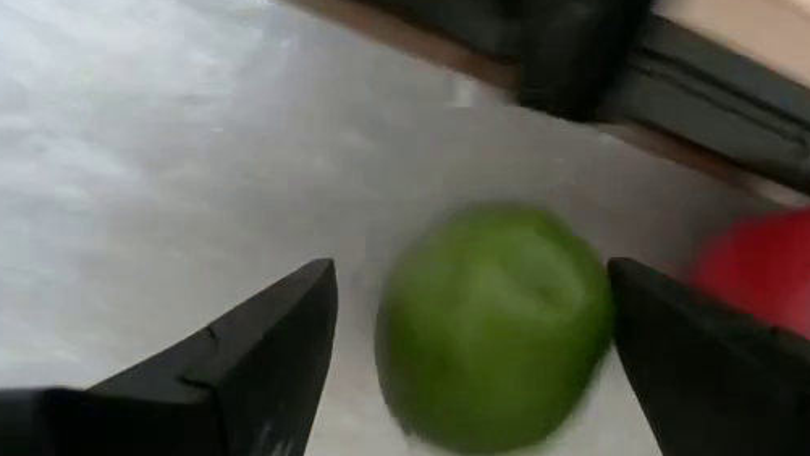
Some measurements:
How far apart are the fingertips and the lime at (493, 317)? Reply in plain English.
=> The lime at (493, 317) sits 2.1 cm from the gripper's fingertips.
